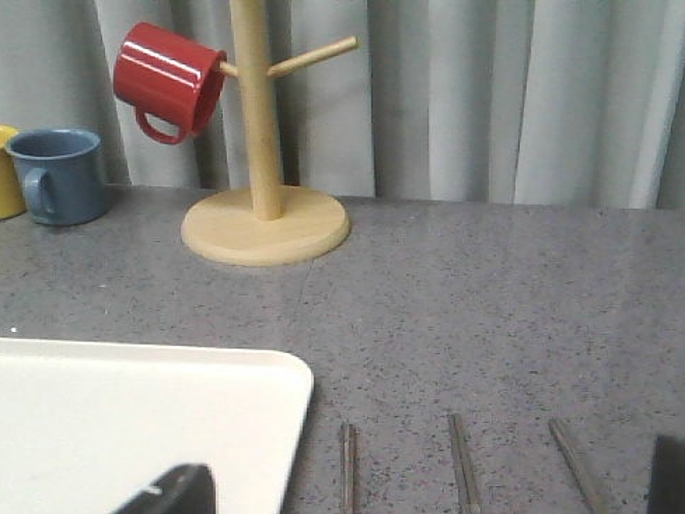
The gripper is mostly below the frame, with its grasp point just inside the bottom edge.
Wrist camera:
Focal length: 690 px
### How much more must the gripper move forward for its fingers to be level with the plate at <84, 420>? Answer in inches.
The plate at <84, 420> is 10.6 inches ahead.

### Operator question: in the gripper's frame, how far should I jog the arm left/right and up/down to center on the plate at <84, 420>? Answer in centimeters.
Move 20.8 centimeters left and 13.2 centimeters down.

